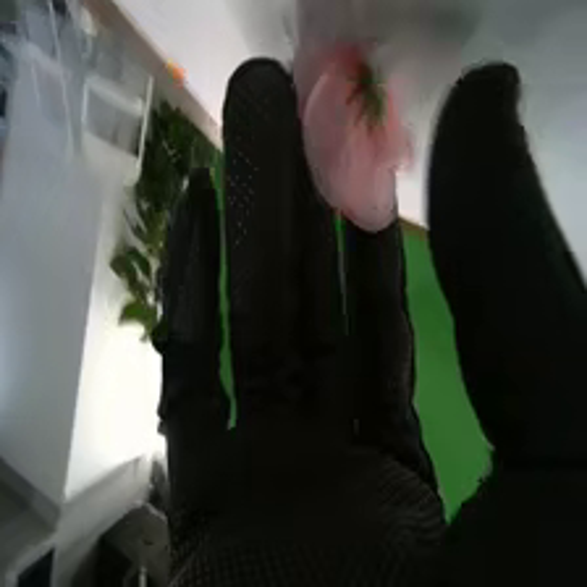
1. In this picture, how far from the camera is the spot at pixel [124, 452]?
121.0 inches.
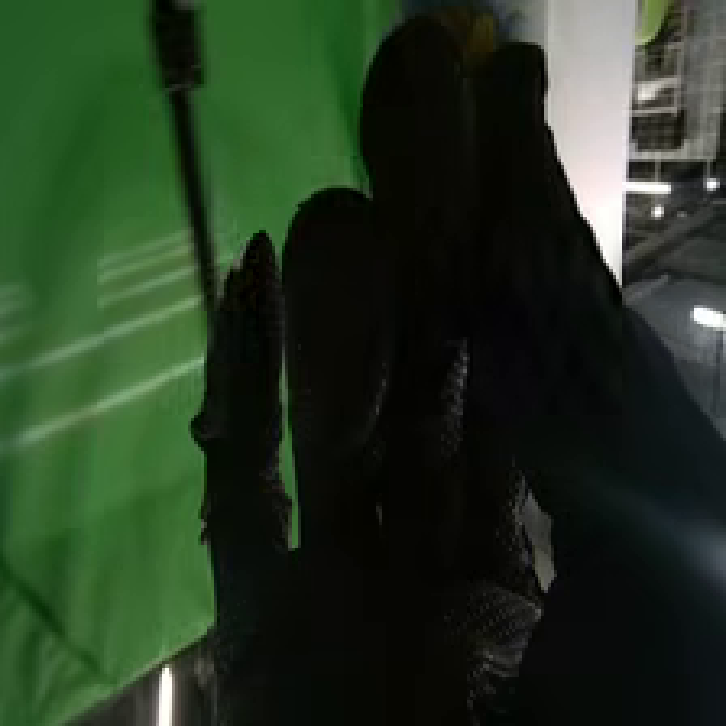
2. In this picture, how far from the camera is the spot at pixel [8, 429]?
36.4 inches.
